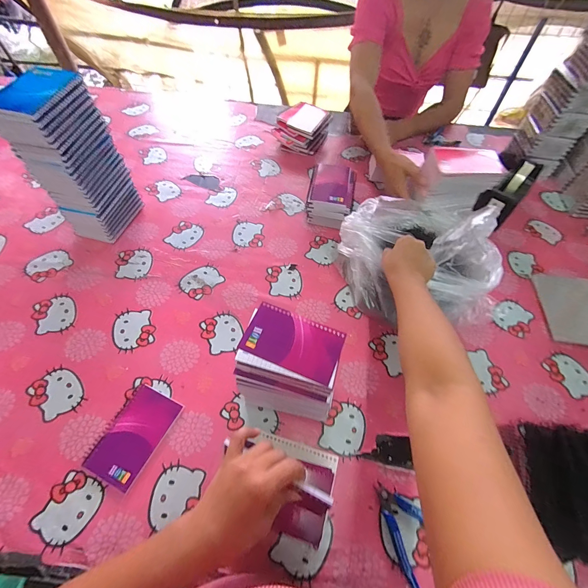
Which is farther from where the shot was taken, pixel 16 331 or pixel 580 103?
pixel 580 103

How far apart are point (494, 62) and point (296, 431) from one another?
1.740 metres

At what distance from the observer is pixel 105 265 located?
0.640 m

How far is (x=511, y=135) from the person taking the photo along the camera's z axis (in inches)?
36.97

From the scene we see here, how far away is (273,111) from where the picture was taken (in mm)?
1010

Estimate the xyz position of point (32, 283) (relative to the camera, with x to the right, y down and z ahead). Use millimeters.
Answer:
(-523, -22, 609)

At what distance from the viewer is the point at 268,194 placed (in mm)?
783

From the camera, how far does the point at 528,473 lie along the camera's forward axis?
0.457m

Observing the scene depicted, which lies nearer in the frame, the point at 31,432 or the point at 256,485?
the point at 256,485

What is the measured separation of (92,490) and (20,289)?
0.427m

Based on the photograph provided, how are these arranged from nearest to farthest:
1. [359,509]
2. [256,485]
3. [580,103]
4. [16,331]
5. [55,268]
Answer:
1. [256,485]
2. [359,509]
3. [16,331]
4. [55,268]
5. [580,103]

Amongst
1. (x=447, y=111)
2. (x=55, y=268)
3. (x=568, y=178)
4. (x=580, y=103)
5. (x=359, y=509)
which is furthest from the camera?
(x=447, y=111)

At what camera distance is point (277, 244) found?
69.5cm

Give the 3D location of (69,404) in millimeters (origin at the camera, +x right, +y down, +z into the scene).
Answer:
(-361, 177, 488)

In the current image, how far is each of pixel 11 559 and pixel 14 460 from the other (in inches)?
4.69

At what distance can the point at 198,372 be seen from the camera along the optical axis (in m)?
0.529

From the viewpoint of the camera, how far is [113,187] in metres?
0.624

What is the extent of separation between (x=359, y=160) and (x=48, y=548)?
39.89 inches

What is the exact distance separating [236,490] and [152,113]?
1.109 metres

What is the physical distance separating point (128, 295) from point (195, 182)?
36.5cm

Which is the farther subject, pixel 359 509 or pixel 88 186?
pixel 88 186

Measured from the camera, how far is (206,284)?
62.8cm

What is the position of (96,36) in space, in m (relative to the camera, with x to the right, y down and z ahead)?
(-1.007, -1.314, 1.552)
